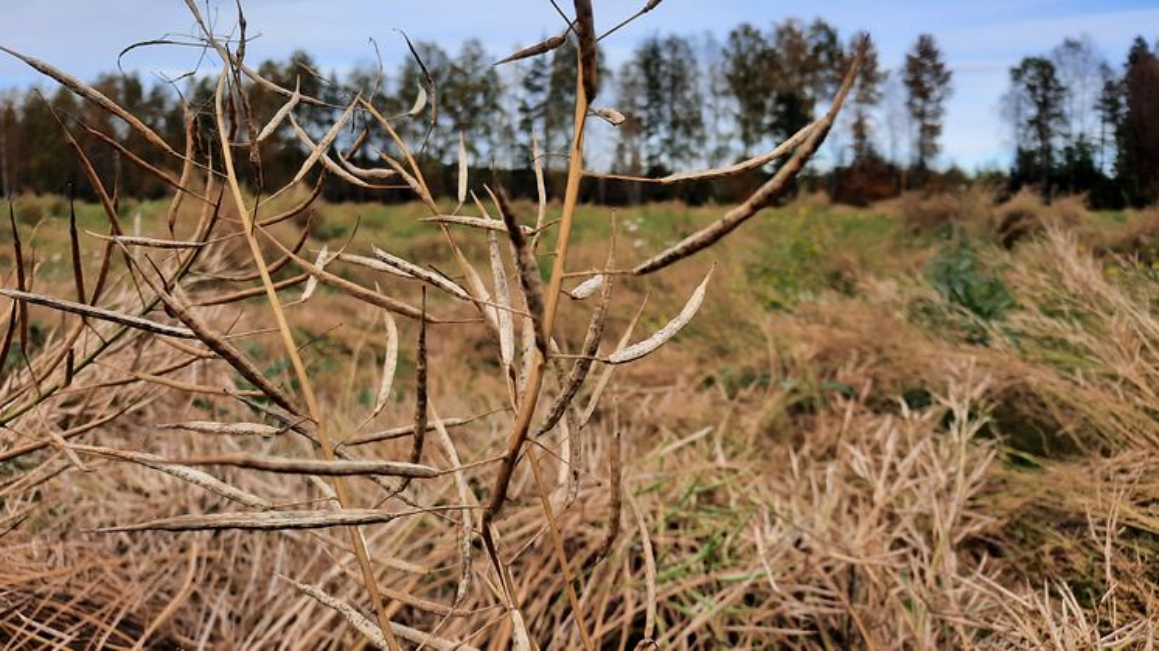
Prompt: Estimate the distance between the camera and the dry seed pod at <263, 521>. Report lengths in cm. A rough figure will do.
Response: In camera coordinates, the dry seed pod at <263, 521> has a depth of 32 cm.

